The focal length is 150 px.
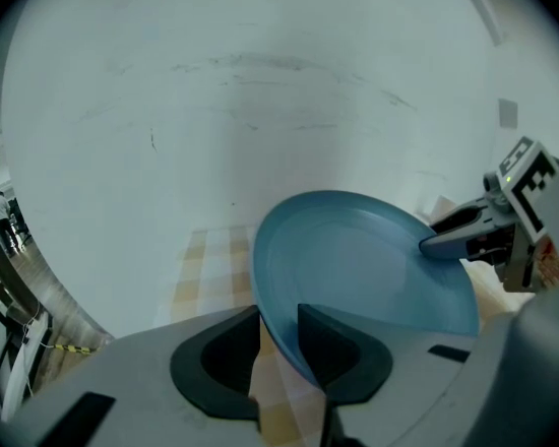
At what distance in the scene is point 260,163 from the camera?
0.801 feet

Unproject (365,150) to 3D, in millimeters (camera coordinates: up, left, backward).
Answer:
(150, -174, -276)

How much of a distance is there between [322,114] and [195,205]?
0.882 feet

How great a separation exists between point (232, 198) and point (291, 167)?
11.6 cm

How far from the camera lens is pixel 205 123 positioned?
0.640 ft

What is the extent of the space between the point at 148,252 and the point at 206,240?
15.3 centimetres

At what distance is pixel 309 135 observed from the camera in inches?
9.49

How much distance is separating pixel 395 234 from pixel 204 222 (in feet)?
1.01

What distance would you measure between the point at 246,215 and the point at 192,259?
0.400 feet

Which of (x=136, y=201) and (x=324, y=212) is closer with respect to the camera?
(x=324, y=212)

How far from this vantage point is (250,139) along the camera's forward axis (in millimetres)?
223

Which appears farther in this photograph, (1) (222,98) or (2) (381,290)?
(1) (222,98)

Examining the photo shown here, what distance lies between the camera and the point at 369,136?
0.26 m

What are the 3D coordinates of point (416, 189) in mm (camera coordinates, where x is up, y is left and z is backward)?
(106, -404, -364)

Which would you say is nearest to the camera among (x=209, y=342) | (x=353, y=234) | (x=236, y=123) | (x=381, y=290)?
(x=209, y=342)

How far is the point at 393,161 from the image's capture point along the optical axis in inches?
11.91

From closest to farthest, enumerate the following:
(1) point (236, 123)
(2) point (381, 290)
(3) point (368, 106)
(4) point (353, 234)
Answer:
(2) point (381, 290) → (4) point (353, 234) → (1) point (236, 123) → (3) point (368, 106)

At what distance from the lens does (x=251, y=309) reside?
87 millimetres

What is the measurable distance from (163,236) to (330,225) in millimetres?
296

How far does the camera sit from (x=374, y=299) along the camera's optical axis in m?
0.14

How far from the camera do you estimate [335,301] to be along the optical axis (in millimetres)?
131

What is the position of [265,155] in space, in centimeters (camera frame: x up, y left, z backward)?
(11.1, 2.2, -24.1)

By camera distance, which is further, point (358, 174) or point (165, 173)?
point (358, 174)
